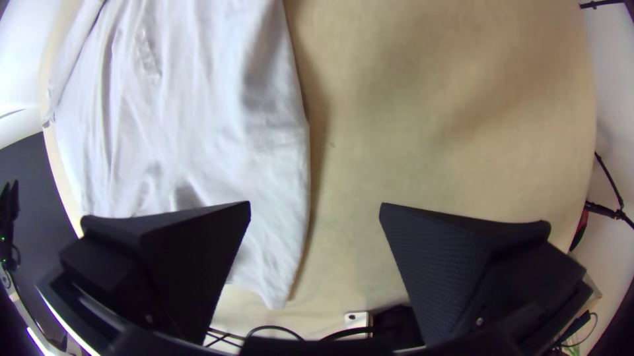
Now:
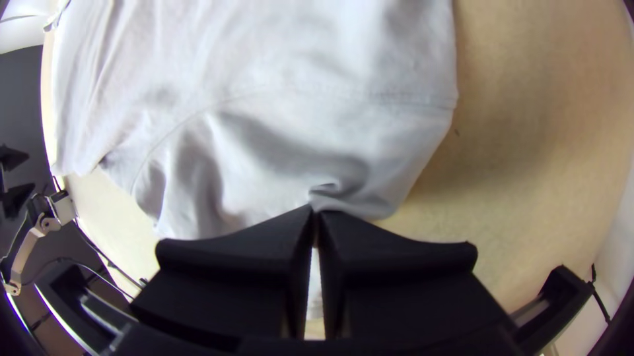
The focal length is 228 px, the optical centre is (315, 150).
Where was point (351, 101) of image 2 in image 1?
[252, 150]
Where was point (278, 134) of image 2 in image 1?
[225, 179]
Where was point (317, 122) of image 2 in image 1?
[241, 168]
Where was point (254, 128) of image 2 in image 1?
[212, 179]
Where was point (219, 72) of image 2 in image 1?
[183, 150]
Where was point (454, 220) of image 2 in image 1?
[363, 207]
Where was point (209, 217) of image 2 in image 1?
hidden
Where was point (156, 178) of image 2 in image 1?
hidden
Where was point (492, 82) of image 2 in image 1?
[349, 98]
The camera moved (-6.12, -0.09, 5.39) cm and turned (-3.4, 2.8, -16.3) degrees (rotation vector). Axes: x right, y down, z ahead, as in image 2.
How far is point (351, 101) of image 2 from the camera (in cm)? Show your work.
In image 1: (252, 150)
Lens distortion: small
Without the rotation = (252, 150) rotated by (3.4, -2.8, 16.3) degrees = (244, 117)
Disparity in x = 244 - 351 = -107 px
Pixels from centre = 244 - 315 = -71 px
Depth = (focal length * move right - pixels from centre * move ahead) / disparity = (228 * (-6.12) - (-71) * 5.39) / (-107) = (-1395.36 - (-382.69)) / (-107) = -1012.67 / (-107) = 9.5 cm
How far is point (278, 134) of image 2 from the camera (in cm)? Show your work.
In image 1: (225, 179)
Lens distortion: too large to triangulate
Estimated depth ≈ 10.5 cm
